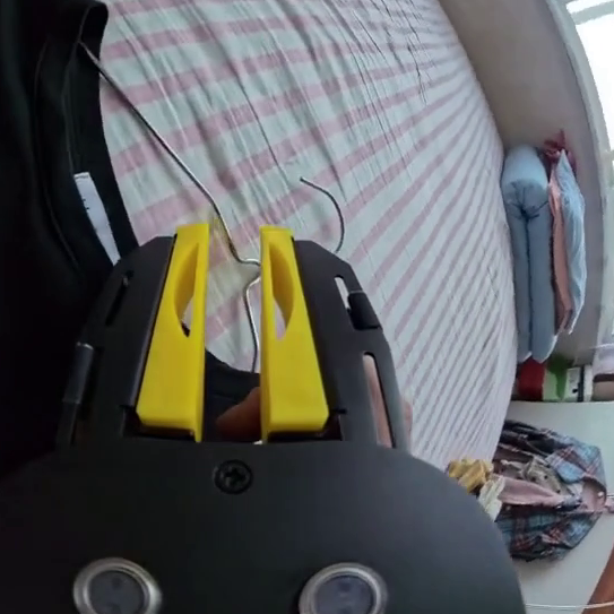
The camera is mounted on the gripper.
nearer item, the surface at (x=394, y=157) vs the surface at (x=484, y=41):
the surface at (x=394, y=157)
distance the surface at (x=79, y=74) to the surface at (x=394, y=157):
36.0 cm
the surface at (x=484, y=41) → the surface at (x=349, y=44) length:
113.4 cm
